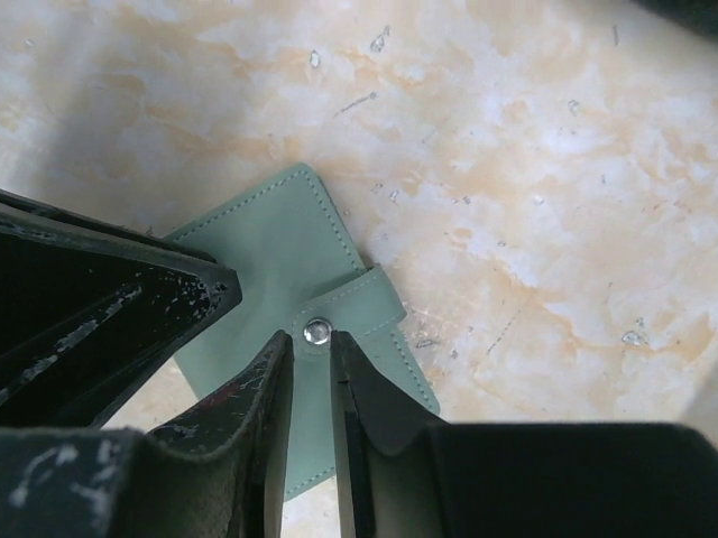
[request] Estimate how far the point at x=712, y=300 lies from the point at x=73, y=258 in the physical scene.
[reply] 234 mm
[request] When you look at this picture and think about how far things are from the camera, which would you say is nearer, the point at x=7, y=170 or the point at x=677, y=50?
[reply] The point at x=7, y=170
[request] From the camera, how far is the point at x=491, y=326?
[reply] 197 mm
